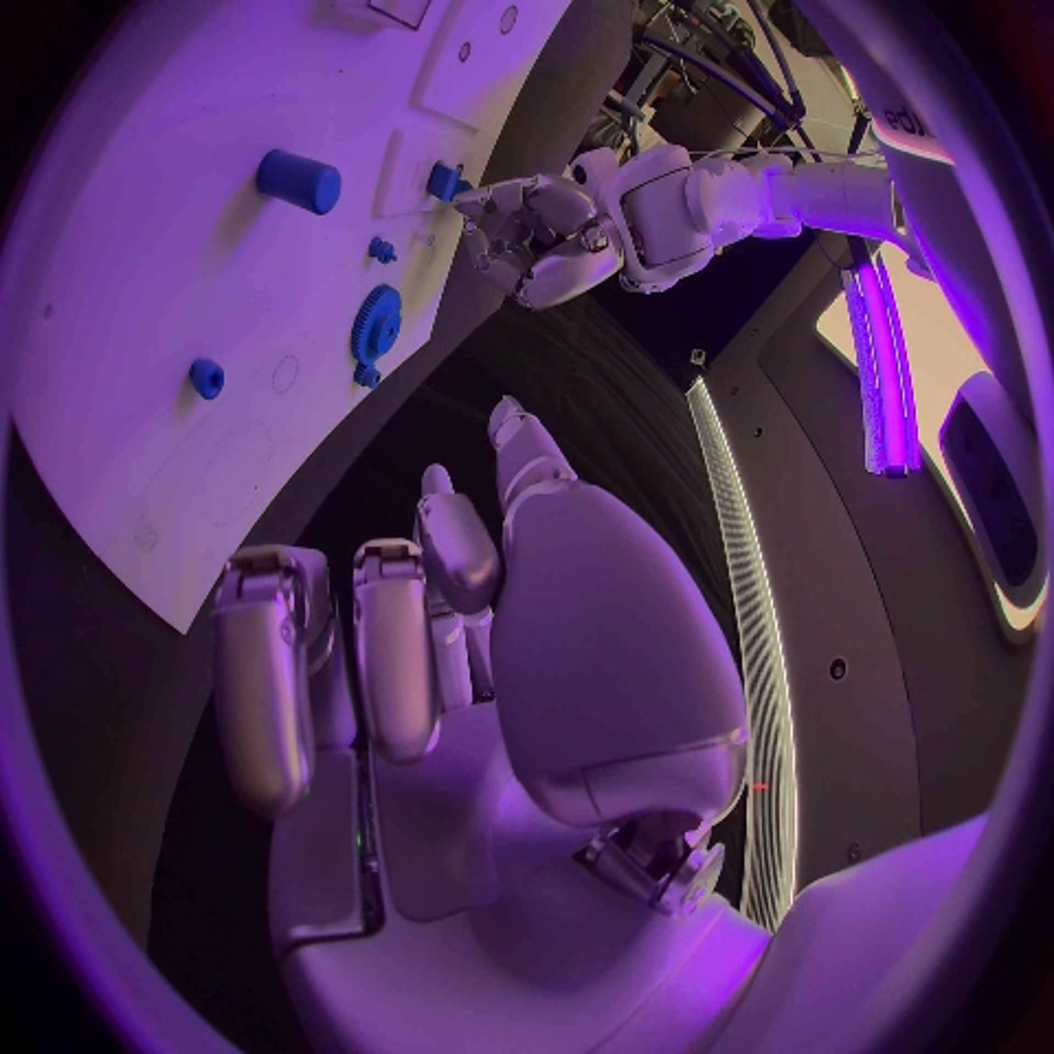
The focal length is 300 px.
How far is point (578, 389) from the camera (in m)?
1.294
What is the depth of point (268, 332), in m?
0.123
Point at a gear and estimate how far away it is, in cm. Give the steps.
Position in the image: (378, 326)
Endpoints: (358, 363), (394, 290)
Size in the image = sqrt((394 - 358)^2 + (363 - 290)^2) = 81 px
Physical size: about 6.1 cm
Depth = focal length * physical size / size in the image = 300 * 6.1 / 81 = 22.6 cm
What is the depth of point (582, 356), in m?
1.475
